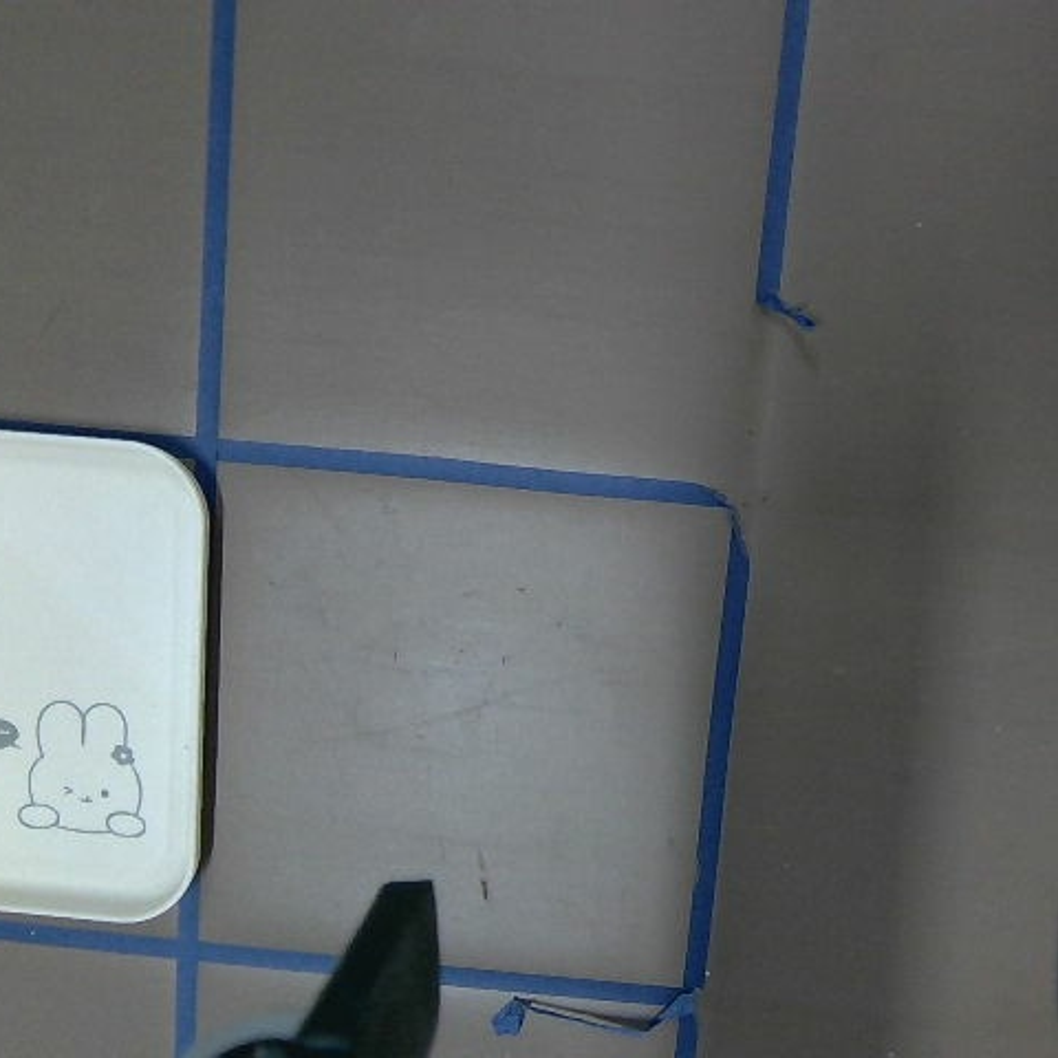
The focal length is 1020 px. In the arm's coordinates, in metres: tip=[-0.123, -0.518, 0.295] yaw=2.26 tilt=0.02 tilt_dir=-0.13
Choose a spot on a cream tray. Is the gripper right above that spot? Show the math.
Cream tray: at (80, 664)
Where the gripper would land: (717, 581)
Offset right in the image: about -0.293 m
Offset up in the image: about -0.036 m
Image right, in the arm's axes = (cos(yaw), sin(yaw)) = (cos(2.26), sin(2.26)) = (-0.636, 0.772)
Image up, in the arm's axes = (-sin(yaw), cos(yaw)) = (-0.772, -0.636)
Move = offset right * image right + offset up * image up = -0.293 * (-0.636, 0.772) + (-0.036) * (-0.772, -0.636) = (0.214, -0.203) m
Target = tip + move = (-0.123, -0.518) + (0.214, -0.203) = (0.091, -0.721) m
Distance to move = sqrt(0.214^2 + (-0.203)^2) = 0.295 m
Lined up (within 0.02 m)? 0.295 >= 0.02, so no
